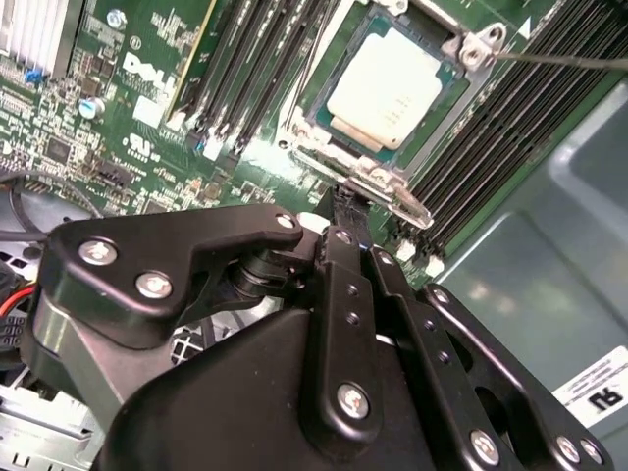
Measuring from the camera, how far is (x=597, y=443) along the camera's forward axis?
0.288ft

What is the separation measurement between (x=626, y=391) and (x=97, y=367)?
0.15 meters

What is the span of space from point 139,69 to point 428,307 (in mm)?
170

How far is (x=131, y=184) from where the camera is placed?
216mm

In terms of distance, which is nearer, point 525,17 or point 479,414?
point 479,414

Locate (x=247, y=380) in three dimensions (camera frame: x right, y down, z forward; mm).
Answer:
(-11, 25, 66)

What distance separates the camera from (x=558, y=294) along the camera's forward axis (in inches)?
6.20

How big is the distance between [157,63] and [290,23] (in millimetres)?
66

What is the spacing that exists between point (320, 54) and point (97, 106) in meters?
0.11

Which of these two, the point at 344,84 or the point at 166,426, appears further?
the point at 344,84

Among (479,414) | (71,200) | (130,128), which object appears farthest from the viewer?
(71,200)

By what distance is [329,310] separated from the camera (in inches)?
3.28

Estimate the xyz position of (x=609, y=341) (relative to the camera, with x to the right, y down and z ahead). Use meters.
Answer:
(0.102, 0.037, 0.131)

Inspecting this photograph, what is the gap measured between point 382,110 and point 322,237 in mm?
88

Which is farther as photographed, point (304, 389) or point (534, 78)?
point (534, 78)

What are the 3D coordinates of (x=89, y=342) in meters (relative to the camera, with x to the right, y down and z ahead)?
(-0.038, 0.019, 0.065)

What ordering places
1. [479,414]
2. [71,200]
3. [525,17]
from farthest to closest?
[71,200] → [525,17] → [479,414]

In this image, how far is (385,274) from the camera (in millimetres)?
118

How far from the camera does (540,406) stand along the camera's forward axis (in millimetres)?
90

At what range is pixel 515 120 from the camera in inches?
7.41

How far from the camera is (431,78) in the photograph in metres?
0.17

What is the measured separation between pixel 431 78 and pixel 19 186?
0.737 feet

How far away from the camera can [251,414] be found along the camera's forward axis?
0.06 m
